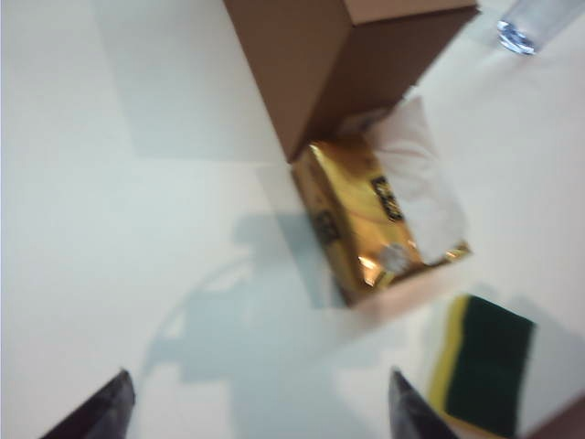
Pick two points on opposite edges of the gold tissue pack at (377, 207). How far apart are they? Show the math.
Actual span ≈ 12.2 cm
Opposite edges: (347, 136), (407, 276)
Apparent span = √((407 − 347)² + (276 − 136)²) = 152 px
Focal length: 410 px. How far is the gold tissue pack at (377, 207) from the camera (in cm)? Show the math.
Depth = focal length × actual span ÷ apparent span = 410 × 12.2 ÷ 152 = 32.9 cm
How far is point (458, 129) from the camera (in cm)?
45.2
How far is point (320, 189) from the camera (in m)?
0.335
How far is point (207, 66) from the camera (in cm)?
39.5
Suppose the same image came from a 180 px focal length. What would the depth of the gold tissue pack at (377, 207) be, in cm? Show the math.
Depth = focal length × actual span ÷ apparent span = 180 × 12.2 ÷ 152 = 14.4 cm
